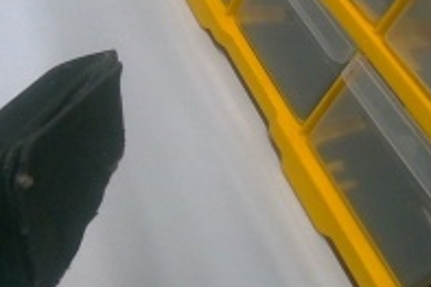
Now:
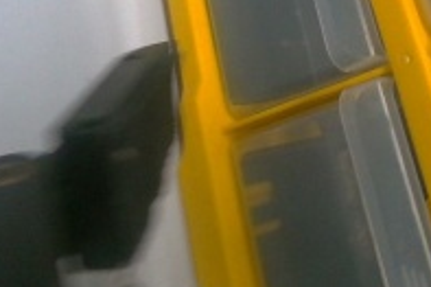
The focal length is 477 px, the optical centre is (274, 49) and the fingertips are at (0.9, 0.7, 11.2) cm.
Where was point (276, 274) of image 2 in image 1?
[363, 206]
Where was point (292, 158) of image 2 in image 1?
[350, 142]
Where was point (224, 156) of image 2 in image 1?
[306, 149]
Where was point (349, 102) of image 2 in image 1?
[350, 79]
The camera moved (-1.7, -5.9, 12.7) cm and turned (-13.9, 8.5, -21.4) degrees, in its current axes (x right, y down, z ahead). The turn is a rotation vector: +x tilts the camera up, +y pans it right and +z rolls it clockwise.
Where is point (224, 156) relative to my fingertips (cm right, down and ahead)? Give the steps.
In image 1: (306, 149)
Lens distortion: small
With the camera's turn undone = (306, 149) rotated by (13.9, -8.5, 21.4) degrees = (220, 26)
Parallax in y = 26 - 156 = -130 px
Pixels from centre = 26 - 49 = -23 px
Depth = (focal length × move down - pixels from centre × move ahead) / parallax = (477 × (-5.9) - (-23) × 12.7) / (-130) = (-2814.3 - (-292.1)) / (-130) = -2522.2 / (-130) = 19.4 cm
Right of the camera = (x - centre x) × depth / focal length = (224 - 274) × 19.4 / 477 = -2.0 cm
Down from the camera = (y - centre y) × depth / focal length = (156 - 49) × 19.4 / 477 = 4.4 cm
Offset = (right, down, depth) - fingertips = (-2.0, 4.4, 19.4) - (0.9, 0.7, 11.2) = (-2.9, 3.7, 8.2) cm
Is that point where the fingertips would close? no
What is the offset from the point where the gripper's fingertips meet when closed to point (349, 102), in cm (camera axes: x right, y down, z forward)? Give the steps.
In image 1: (350, 79)
Lens distortion: small
With the camera's turn undone = (350, 79) rotated by (13.9, -8.5, 21.4) degrees = (286, -22)
Parallax in y = -22 - 102 = -124 px
Pixels from centre = -22 - 49 = -71 px
Depth = (focal length × move down - pixels from centre × move ahead) / parallax = (477 × (-5.9) - (-71) × 12.7) / (-124) = (-2814.3 - (-901.7)) / (-124) = -1912.6 / (-124) = 15.4 cm
Right of the camera = (x - centre x) × depth / focal length = (349 - 274) × 15.4 / 477 = 2.4 cm
Down from the camera = (y - centre y) × depth / focal length = (102 - 49) × 15.4 / 477 = 1.7 cm
Offset = (right, down, depth) - fingertips = (2.4, 1.7, 15.4) - (0.9, 0.7, 11.2) = (1.5, 1.0, 4.2) cm
Is that point where the fingertips would close? no
